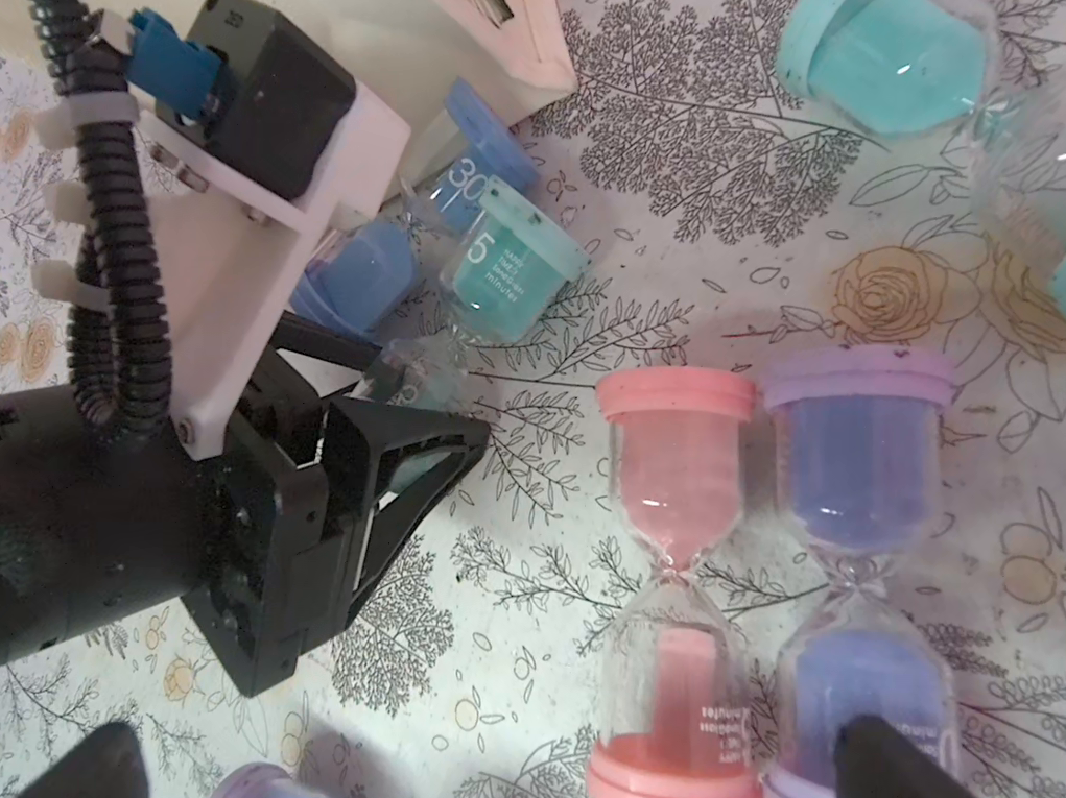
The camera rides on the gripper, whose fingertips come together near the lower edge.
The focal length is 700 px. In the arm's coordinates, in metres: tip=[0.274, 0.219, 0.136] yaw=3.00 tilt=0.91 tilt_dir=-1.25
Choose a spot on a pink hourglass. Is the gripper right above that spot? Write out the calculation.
Pink hourglass: pixel (677, 580)
Spot straight below the gripper: (682, 701)
Error right in the image ≈ -0.001 m
Error up in the image ≈ 0.028 m
Image right, in the arm's axes = (cos(yaw), sin(yaw)) = (cos(3.00), sin(3.00)) = (-0.990, 0.141)
Image up, in the arm's axes = (-sin(yaw), cos(yaw)) = (-0.141, -0.990)
Move = error right * image right + error up * image up = -0.001 * (-0.990, 0.141) + 0.028 * (-0.141, -0.990) = (-0.003, -0.028) m
New position = tip + move = (0.274, 0.219) + (-0.003, -0.028) = (0.271, 0.191) m
Distance to move = sqrt((-0.003)^2 + (-0.028)^2) = 0.028 m
Lined up (within 0.02 m)? 0.028 >= 0.02, so no
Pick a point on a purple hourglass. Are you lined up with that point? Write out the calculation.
Purple hourglass: pixel (854, 564)
Spot straight below the gripper: (682, 701)
Error right in the image ≈ 0.042 m
Error up in the image ≈ 0.030 m
Image right, in the arm's axes = (cos(yaw), sin(yaw)) = (cos(3.00), sin(3.00)) = (-0.990, 0.141)
Image up, in the arm's axes = (-sin(yaw), cos(yaw)) = (-0.141, -0.990)
Move = error right * image right + error up * image up = 0.042 * (-0.990, 0.141) + 0.030 * (-0.141, -0.990) = (-0.046, -0.024) m
New position = tip + move = (0.274, 0.219) + (-0.046, -0.024) = (0.228, 0.195) m
Distance to move = sqrt((-0.046)^2 + (-0.024)^2) = 0.052 m
Lined up (within 0.02 m)? 0.052 >= 0.02, so no
